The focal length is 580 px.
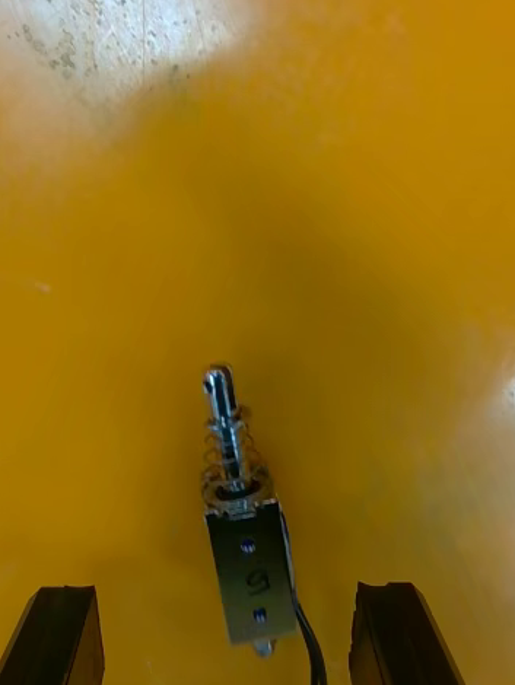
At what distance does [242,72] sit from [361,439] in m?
0.073

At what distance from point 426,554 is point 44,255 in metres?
0.101

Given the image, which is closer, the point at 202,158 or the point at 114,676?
the point at 202,158

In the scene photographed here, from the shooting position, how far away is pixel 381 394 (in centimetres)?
11.5

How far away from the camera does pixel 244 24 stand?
0.304 feet

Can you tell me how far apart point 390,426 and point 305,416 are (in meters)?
0.018

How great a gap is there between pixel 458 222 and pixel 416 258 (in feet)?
0.033

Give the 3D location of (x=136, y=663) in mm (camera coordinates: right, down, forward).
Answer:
(-27, 73, 128)

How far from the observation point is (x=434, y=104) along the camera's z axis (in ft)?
0.328

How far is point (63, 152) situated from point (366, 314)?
0.062 metres

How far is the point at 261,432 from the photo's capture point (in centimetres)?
11.5

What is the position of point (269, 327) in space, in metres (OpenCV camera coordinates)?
(0.002, -0.003, 0.108)

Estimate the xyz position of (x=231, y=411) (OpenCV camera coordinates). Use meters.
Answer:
(-0.005, 0.013, 0.106)

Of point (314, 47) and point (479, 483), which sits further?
point (479, 483)

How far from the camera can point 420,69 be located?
0.098 metres

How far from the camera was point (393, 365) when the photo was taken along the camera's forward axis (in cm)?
11.4

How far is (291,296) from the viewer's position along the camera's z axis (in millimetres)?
107

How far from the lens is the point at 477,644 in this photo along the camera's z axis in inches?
5.42

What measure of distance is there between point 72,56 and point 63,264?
1.36 inches

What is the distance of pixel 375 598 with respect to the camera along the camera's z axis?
0.098 m
